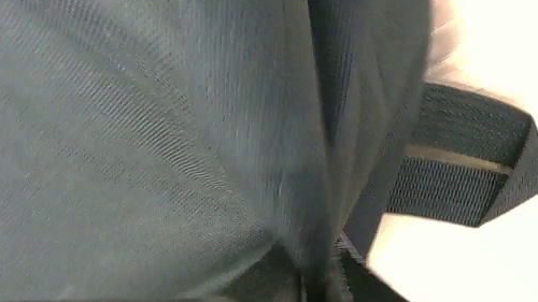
Prompt: Along the approach direction, how far must the gripper still advance to reach the black webbing strap located at x=469, y=168? Use millimetres. No need to be exact.
Response: 26 millimeters.

Prompt: Gripper needs to go left or right to reach the black webbing strap located at x=469, y=168?
Response: Right, no doubt.

